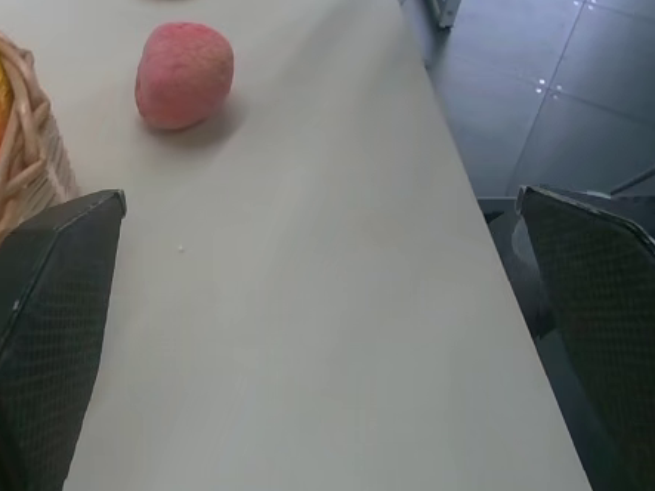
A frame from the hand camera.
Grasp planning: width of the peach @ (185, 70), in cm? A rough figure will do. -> Roughly 5 cm.
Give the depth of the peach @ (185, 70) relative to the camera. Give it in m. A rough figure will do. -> About 0.31 m from the camera.
